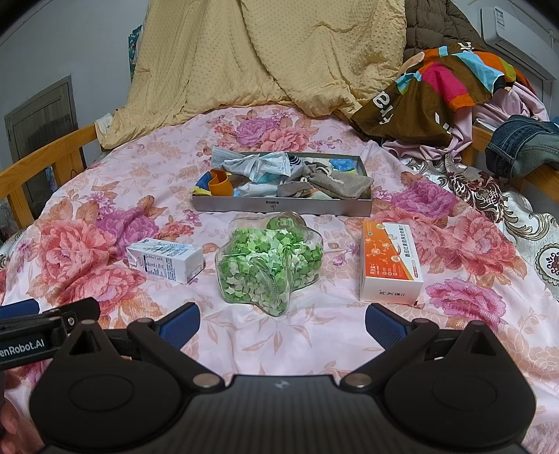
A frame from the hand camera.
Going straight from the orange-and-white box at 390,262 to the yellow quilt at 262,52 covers 92.5cm.
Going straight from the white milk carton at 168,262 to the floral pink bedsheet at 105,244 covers 13.5cm.
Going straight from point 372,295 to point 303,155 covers 46.2cm.
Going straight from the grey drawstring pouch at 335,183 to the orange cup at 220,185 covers 21.7cm.
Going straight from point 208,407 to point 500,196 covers 50.2cm.
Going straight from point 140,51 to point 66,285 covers 120.1cm.
